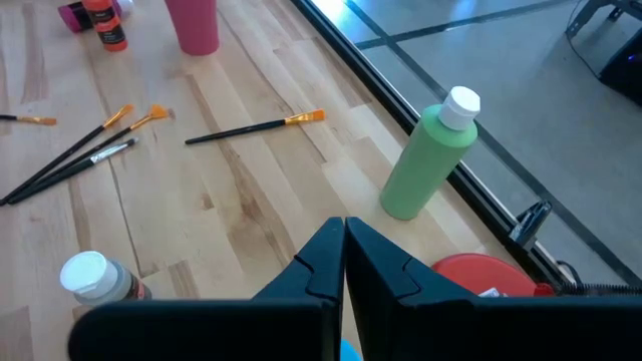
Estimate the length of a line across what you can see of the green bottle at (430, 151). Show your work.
True size ≈ 4.7 cm
Edges: (410, 137), (453, 168)
Size in the image = √((453 − 410)² + (168 − 137)²) = 53 px
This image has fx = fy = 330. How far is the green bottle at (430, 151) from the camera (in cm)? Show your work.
Depth = focal length × true size ÷ size in the image = 330 × 4.7 ÷ 53 = 29.3 cm
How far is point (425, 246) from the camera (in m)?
0.360
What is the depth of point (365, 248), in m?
0.082
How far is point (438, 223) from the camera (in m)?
0.379
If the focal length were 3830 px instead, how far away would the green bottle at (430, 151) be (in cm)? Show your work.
Depth = focal length × true size ÷ size in the image = 3830 × 4.7 ÷ 53 = 339.6 cm
